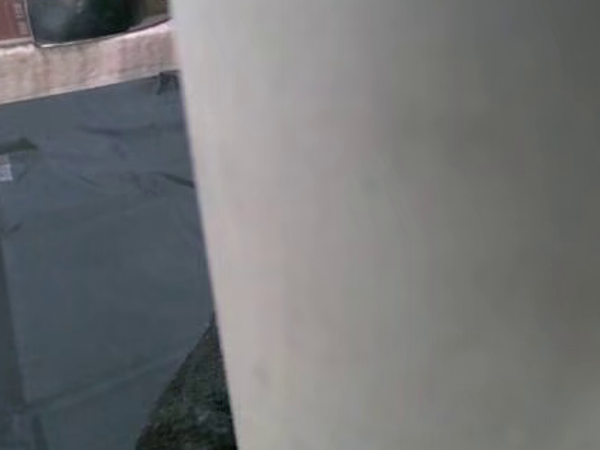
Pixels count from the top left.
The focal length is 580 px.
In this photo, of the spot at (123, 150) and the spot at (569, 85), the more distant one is the spot at (123, 150).
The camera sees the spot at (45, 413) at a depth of 29 cm.
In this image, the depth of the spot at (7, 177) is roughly 51 cm.
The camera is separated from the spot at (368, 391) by 6 cm.
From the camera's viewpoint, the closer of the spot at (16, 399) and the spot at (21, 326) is the spot at (16, 399).
